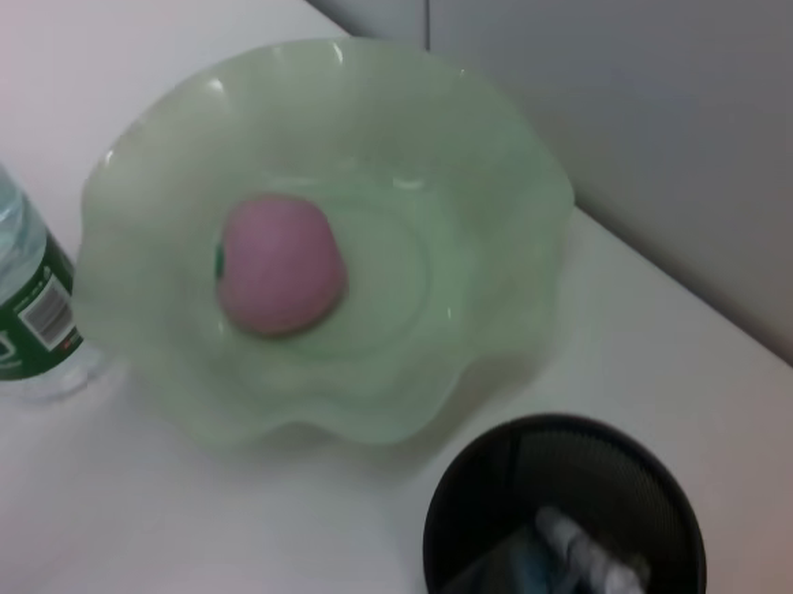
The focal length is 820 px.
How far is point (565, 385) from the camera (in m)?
0.383
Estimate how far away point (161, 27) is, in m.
0.508
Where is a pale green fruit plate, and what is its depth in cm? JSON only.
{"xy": [504, 200], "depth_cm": 39.9}
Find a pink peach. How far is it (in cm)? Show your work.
Pixel: (279, 264)
Edges: (250, 200), (301, 332)
Size in the image = √((301 - 250)² + (332 - 200)²) = 142 px
True size ≈ 6.4 cm
Distance from the camera = focal length × true size / size in the image = 820 × 6.4 / 142 = 37.0 cm
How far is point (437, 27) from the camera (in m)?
0.442
